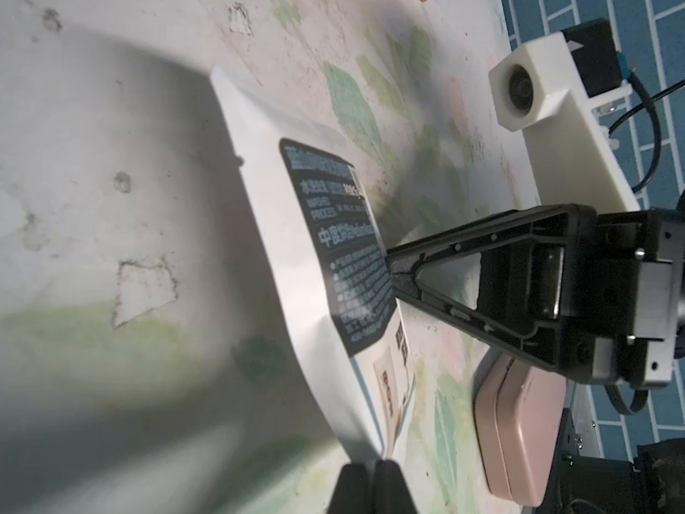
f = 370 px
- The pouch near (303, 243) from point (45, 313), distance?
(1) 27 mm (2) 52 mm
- 2
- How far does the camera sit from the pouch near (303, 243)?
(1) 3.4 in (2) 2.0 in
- 1
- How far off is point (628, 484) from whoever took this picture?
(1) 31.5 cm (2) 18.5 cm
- 1
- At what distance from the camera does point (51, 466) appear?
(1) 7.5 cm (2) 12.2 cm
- 1
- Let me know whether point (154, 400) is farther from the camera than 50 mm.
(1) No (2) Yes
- 2
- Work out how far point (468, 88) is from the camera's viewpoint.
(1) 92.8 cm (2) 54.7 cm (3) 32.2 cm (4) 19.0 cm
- 3
